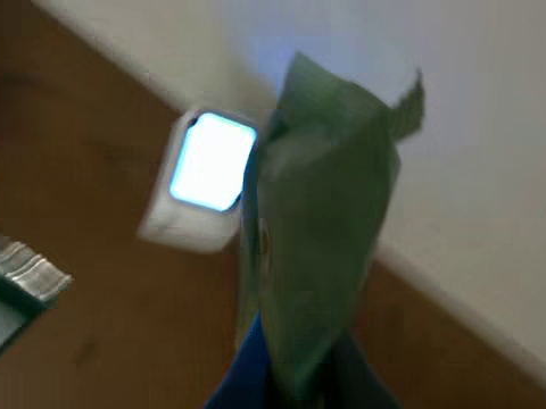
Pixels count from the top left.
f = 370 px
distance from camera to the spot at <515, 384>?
58.2 cm
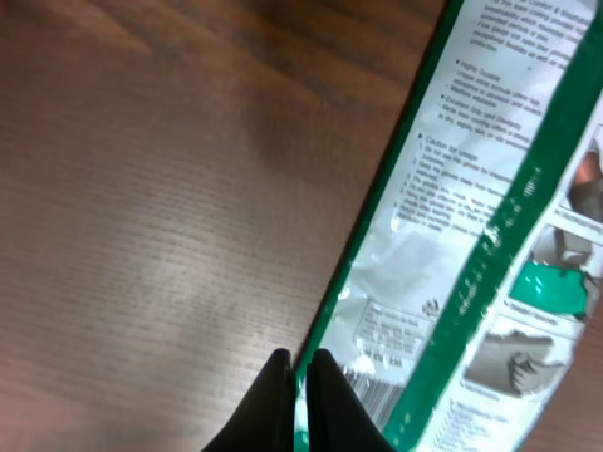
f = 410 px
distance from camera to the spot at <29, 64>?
16.7 cm
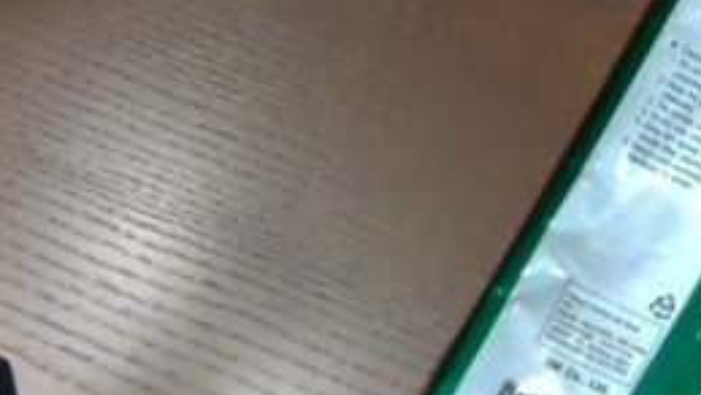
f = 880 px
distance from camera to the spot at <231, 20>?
25.8 cm
